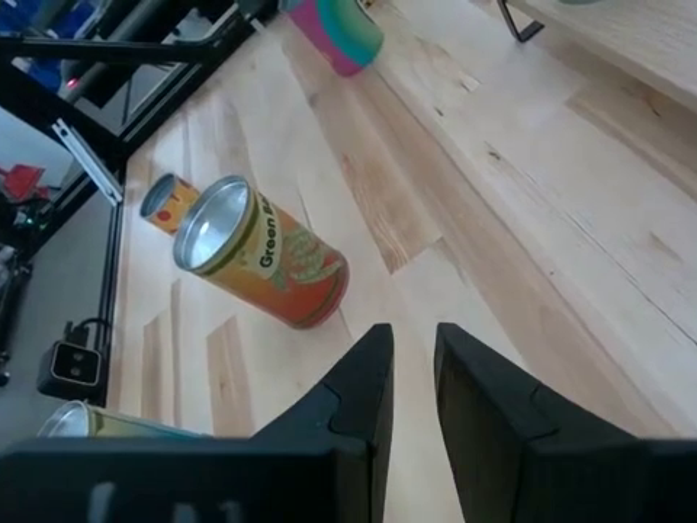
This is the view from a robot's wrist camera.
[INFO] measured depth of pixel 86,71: 36 inches.
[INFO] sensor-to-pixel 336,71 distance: 20 inches.
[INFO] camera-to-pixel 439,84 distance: 15 inches.
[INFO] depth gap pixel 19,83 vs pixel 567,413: 24 inches.
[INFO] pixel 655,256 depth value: 9 inches.
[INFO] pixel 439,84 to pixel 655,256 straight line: 9 inches.
